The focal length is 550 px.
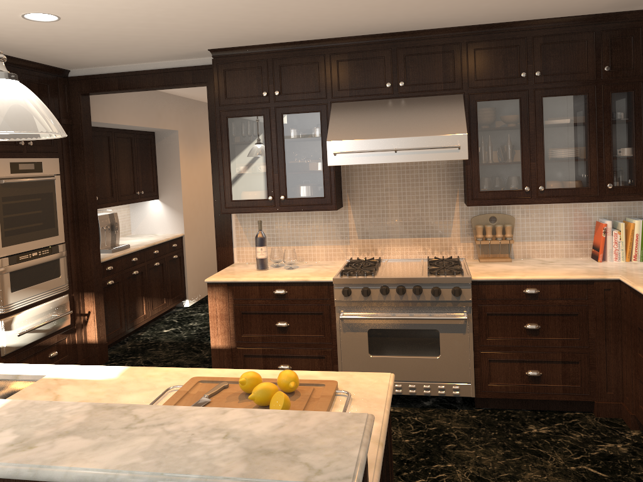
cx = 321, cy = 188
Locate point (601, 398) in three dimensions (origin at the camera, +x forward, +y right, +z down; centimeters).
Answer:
(352, 178, 133)

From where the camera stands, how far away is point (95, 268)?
16.0 feet

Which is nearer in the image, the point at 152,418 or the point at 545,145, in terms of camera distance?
the point at 152,418

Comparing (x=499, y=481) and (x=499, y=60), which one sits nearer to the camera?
(x=499, y=481)

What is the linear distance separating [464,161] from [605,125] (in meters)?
0.94

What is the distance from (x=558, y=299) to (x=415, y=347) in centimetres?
97

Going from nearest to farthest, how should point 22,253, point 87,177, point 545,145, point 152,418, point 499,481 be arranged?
point 152,418
point 499,481
point 545,145
point 22,253
point 87,177

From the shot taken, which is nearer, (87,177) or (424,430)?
(424,430)

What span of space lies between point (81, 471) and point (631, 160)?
12.1 ft

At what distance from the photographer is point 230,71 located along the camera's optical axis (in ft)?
13.7

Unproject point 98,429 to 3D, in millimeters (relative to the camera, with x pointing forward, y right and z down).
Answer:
(1320, -531, 574)

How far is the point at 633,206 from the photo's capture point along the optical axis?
3980 mm

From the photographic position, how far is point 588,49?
3.70 meters

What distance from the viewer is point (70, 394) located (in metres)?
2.00

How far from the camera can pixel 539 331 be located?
358 centimetres

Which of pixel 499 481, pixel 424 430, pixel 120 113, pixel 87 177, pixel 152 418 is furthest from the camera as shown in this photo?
pixel 120 113

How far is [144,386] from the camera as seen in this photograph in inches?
80.3

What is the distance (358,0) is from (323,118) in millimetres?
1120

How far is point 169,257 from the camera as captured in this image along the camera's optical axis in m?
6.43

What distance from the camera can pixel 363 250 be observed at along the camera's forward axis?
14.3 feet

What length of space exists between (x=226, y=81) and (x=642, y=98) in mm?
2889

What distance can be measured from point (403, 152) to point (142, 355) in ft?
10.4

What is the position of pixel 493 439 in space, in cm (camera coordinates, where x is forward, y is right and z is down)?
(330, 103, 150)
